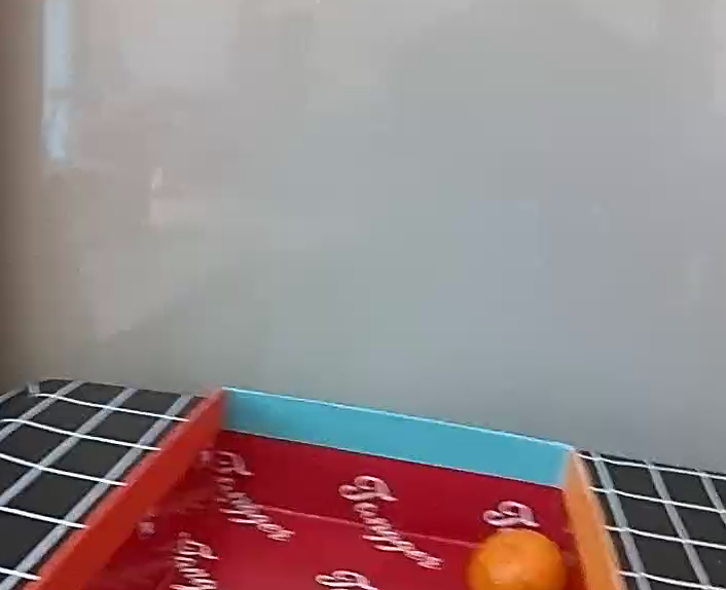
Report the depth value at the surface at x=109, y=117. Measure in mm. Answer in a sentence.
The image puts the surface at x=109, y=117 at a depth of 524 mm.
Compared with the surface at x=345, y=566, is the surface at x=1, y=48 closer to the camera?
No.
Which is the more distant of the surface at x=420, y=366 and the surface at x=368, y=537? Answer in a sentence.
Given the surface at x=420, y=366 and the surface at x=368, y=537, the farther one from the lens is the surface at x=420, y=366.
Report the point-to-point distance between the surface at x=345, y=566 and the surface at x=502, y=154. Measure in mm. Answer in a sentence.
A string stretched from the surface at x=345, y=566 to the surface at x=502, y=154 would measure 302 mm.
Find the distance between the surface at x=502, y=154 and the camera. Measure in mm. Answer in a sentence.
From the look of it, the surface at x=502, y=154 is 508 mm from the camera.
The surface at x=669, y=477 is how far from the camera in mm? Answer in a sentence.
In camera coordinates, the surface at x=669, y=477 has a depth of 471 mm.
